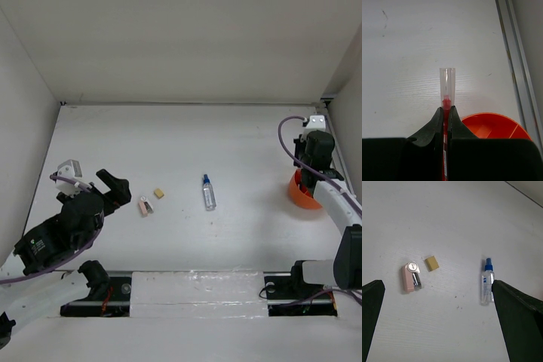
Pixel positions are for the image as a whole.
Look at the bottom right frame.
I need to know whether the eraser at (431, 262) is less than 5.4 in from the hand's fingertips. no
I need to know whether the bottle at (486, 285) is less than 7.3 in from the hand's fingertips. no
